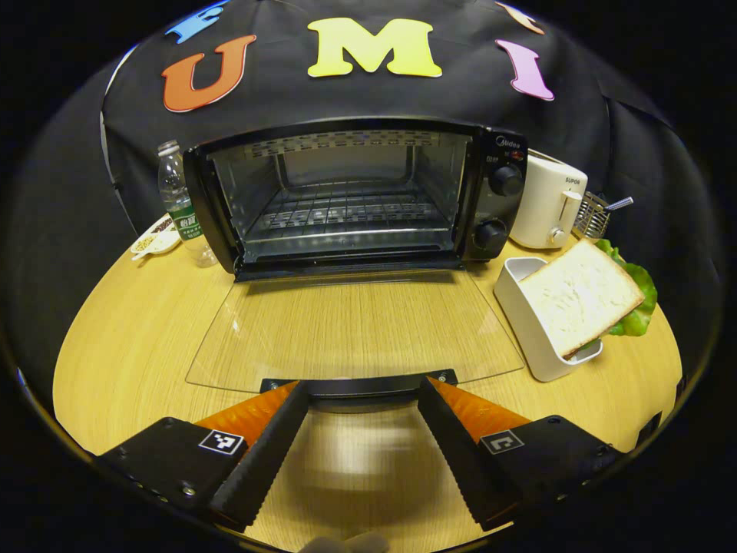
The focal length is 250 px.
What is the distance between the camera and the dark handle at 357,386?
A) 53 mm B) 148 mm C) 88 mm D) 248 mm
B)
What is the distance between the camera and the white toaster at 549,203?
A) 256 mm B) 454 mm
A)
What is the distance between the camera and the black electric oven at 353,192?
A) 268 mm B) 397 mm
B)
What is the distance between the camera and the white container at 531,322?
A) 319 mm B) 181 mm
B)
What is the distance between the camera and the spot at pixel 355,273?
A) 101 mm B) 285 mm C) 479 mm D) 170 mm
B)
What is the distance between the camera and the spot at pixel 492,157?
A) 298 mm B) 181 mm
B)
